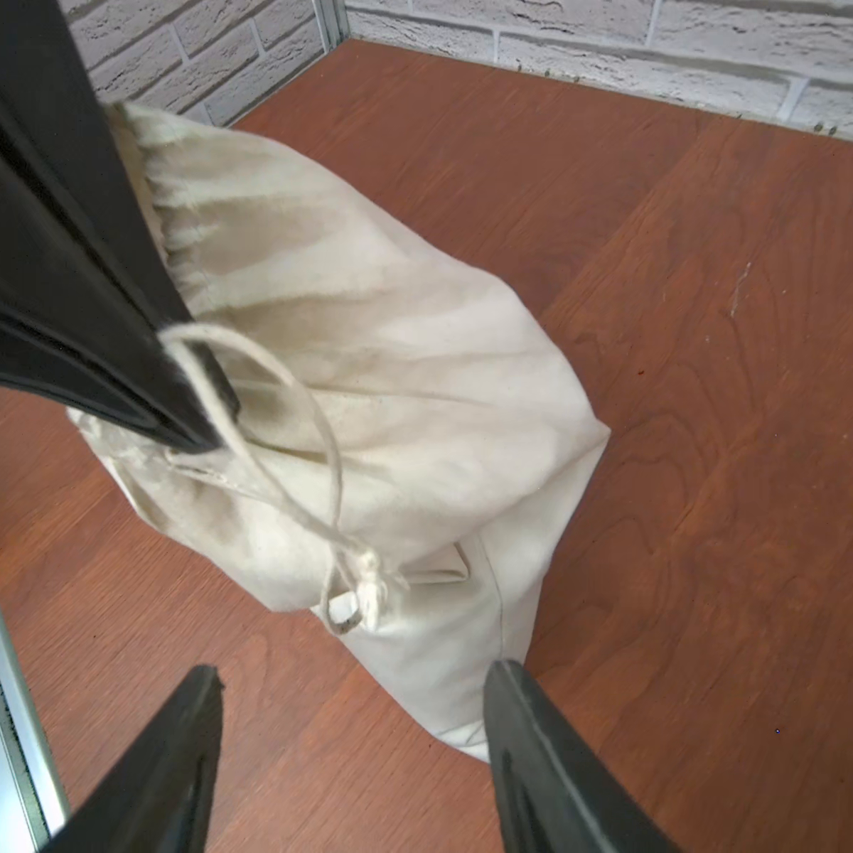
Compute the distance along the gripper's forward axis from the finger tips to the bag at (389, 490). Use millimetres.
40

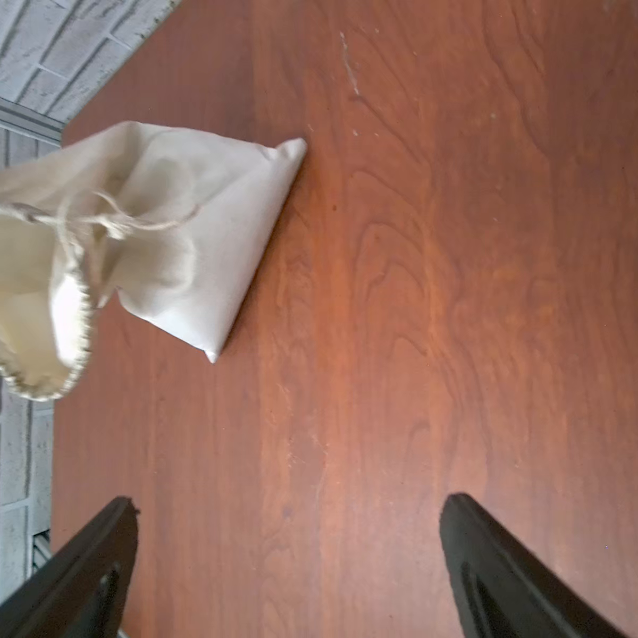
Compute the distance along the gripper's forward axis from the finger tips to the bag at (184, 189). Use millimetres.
216

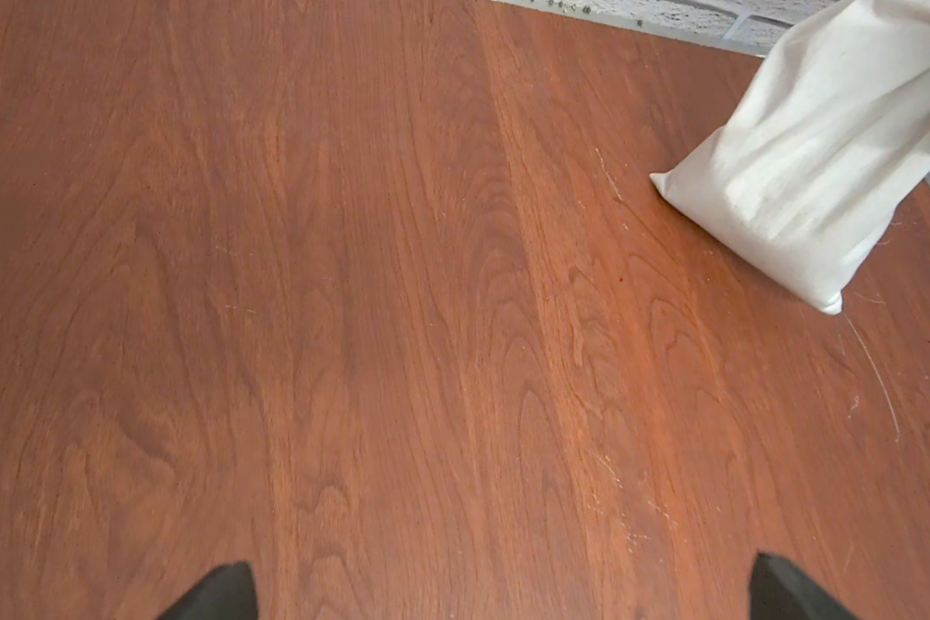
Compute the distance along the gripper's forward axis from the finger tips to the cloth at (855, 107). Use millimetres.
316

